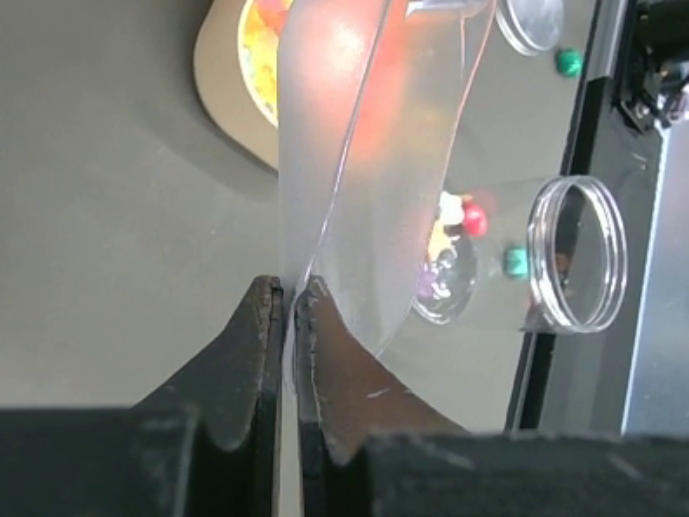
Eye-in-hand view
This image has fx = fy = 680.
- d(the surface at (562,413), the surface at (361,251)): 42.0 centimetres
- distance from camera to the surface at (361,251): 16.2 centimetres
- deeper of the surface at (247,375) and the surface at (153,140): The surface at (153,140)
